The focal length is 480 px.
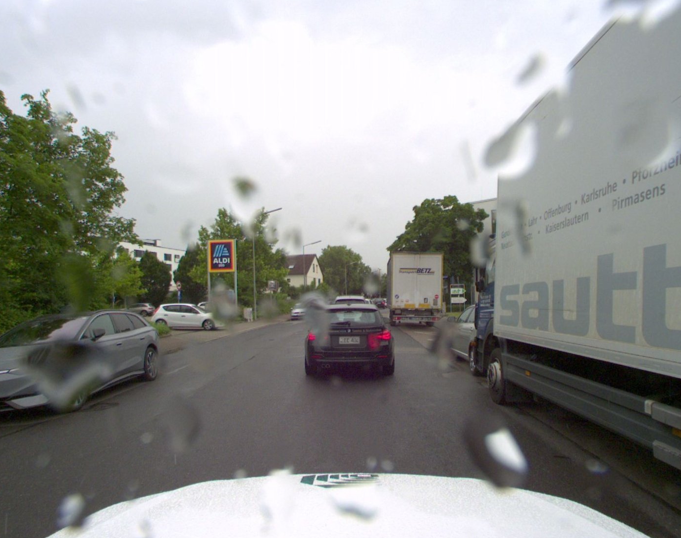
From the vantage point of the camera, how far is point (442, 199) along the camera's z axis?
57.4m

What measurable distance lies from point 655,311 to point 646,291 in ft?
0.54

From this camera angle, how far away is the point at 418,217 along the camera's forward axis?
54.7 m

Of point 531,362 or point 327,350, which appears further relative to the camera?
point 327,350

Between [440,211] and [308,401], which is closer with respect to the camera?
[308,401]

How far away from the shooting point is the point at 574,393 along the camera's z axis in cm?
441

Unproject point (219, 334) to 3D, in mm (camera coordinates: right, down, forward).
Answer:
(-6018, 3247, 23322)

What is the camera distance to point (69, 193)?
43.7 ft

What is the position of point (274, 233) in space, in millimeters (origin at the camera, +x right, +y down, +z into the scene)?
(-6747, -3478, 48167)

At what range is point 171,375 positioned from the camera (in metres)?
10.3

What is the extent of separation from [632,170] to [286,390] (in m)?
5.92

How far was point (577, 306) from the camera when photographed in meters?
4.21

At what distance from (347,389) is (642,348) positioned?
5.60m

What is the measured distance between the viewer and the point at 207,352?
15.2 m

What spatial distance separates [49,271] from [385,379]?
1164 cm

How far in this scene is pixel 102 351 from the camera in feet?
26.2

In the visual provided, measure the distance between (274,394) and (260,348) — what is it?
800 centimetres

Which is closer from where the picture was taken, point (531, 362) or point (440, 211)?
point (531, 362)

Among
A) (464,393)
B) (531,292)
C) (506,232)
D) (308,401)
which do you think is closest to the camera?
(531,292)

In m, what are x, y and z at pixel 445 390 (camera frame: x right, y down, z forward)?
(1.70, 1.96, 7.65)

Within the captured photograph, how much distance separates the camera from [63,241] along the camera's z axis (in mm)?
14008

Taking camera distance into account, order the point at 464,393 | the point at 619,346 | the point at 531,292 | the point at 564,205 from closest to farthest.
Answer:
1. the point at 619,346
2. the point at 564,205
3. the point at 531,292
4. the point at 464,393

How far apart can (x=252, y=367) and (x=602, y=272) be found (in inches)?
331
